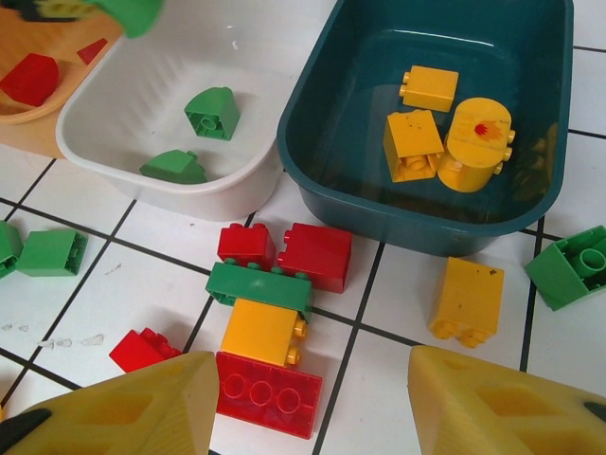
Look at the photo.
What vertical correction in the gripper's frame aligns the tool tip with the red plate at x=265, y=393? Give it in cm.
The gripper's vertical error to the red plate at x=265, y=393, expressed in its own frame, is 10.1 cm down.

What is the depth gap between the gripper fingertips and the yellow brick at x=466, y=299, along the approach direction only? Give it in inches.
Looks like 4.1 in.

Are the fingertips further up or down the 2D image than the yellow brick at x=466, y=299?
The fingertips are further down in the 2D image.

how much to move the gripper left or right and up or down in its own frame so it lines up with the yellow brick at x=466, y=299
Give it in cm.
The gripper should go 9.0 cm to the right and 5.5 cm down.

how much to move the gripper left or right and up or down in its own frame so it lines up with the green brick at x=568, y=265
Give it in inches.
The sideways and vertical offset from the gripper's axis to the green brick at x=568, y=265 is 5.6 in to the right and 1.3 in down.

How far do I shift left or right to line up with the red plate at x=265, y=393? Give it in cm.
Probably 2.3 cm to the left.

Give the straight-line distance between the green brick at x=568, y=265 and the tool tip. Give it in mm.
Looks like 179 mm.

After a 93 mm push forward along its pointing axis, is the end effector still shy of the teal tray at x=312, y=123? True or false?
true

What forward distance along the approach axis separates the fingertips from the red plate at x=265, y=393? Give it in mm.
Roughly 77 mm.

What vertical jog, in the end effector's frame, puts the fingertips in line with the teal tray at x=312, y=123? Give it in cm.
The TCP, moving up or down in the gripper's frame to center on the teal tray at x=312, y=123, needs to go 2.0 cm up.

